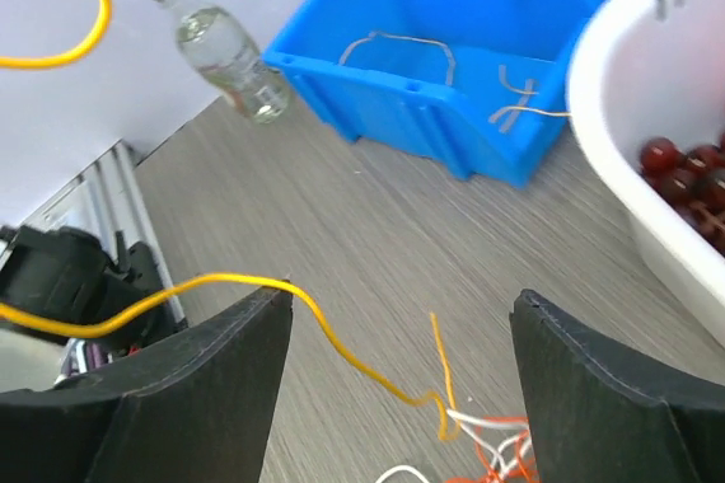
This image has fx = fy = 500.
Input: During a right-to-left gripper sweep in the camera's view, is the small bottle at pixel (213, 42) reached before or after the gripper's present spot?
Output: After.
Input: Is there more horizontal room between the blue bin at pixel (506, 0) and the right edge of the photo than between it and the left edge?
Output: No.
